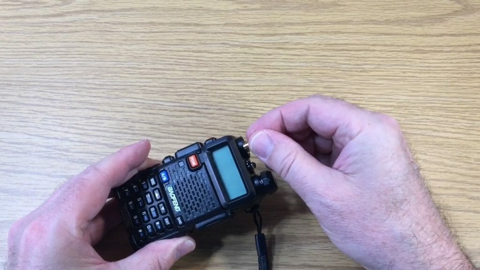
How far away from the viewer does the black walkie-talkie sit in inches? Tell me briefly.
Its depth is about 19.2in.
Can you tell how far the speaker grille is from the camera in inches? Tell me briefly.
I'd say 19.2in.
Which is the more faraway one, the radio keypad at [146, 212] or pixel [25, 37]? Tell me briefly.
Farther: pixel [25, 37]
